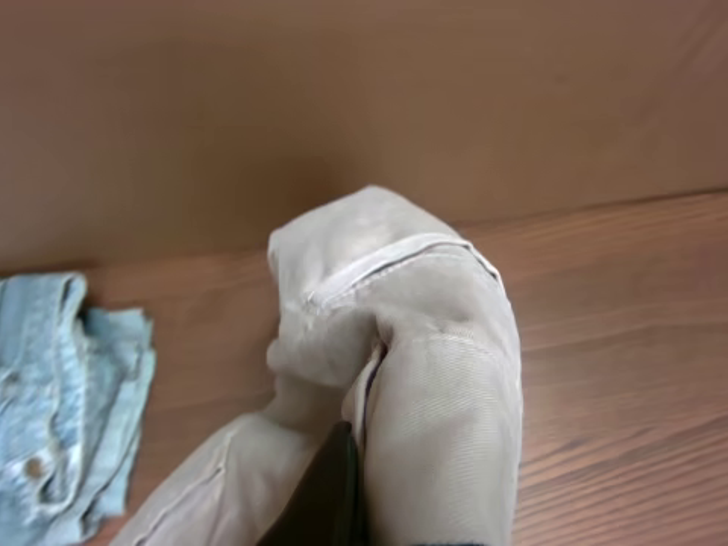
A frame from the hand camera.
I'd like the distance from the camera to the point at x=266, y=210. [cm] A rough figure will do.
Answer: 48 cm
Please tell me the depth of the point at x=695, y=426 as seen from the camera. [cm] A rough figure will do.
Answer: 48 cm
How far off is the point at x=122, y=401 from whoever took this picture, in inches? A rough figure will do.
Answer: 19 in
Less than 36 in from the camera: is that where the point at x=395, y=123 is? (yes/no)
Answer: yes
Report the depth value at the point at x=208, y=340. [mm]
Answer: 516 mm
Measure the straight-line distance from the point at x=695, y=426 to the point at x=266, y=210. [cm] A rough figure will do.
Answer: 48 cm
